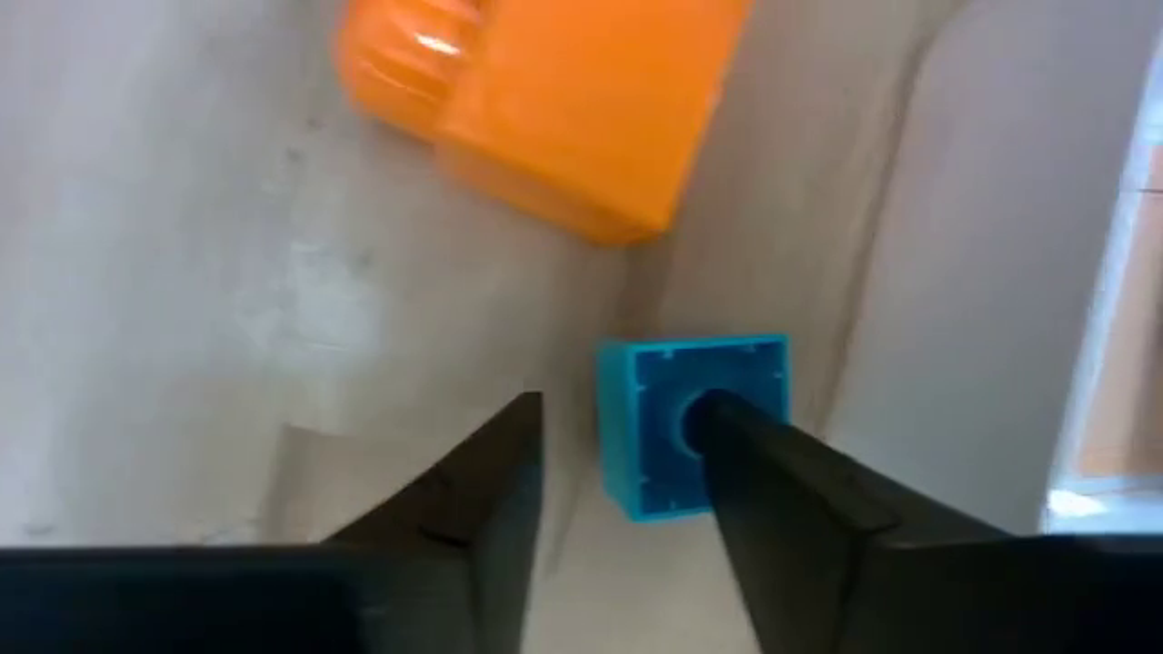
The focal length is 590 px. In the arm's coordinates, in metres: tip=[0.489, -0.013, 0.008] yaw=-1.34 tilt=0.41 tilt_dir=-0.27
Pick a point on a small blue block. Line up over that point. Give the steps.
Small blue block: pixel (656, 373)
Spot straight below the gripper: (635, 424)
Offset right in the image ≈ 0.001 m
Offset up in the image ≈ 0.010 m
Image right, in the arm's axes = (cos(yaw), sin(yaw)) = (cos(-1.34), sin(-1.34)) = (0.229, -0.973)
Image up, in the arm's axes = (-sin(yaw), cos(yaw)) = (0.973, 0.229)
Move = offset right × image right + offset up × image up = 0.001 × (0.229, -0.973) + 0.010 × (0.973, 0.229) = (0.010, 0.001) m
New position = tip + move = (0.489, -0.013) + (0.010, 0.001) = (0.499, -0.012) m
Distance to move = √(0.010² + 0.001²) = 0.010 m
Lined up before moving (within 0.02 m)? 0.010 < 0.02, so yes
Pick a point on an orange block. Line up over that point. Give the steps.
Orange block: pixel (578, 108)
Spot straight below the gripper: (635, 424)
Offset right in the image ≈ -0.015 m
Offset up in the image ≈ 0.050 m
Image right, in the arm's axes = (cos(yaw), sin(yaw)) = (cos(-1.34), sin(-1.34)) = (0.229, -0.973)
Image up, in the arm's axes = (-sin(yaw), cos(yaw)) = (0.973, 0.229)
Move = offset right × image right + offset up × image up = -0.015 × (0.229, -0.973) + 0.050 × (0.973, 0.229) = (0.045, 0.026) m
New position = tip + move = (0.489, -0.013) + (0.045, 0.026) = (0.534, 0.013) m
Distance to move = √(0.045² + 0.026²) = 0.052 m
Lined up before moving (within 0.02 m)? 0.052 ≥ 0.02, so no
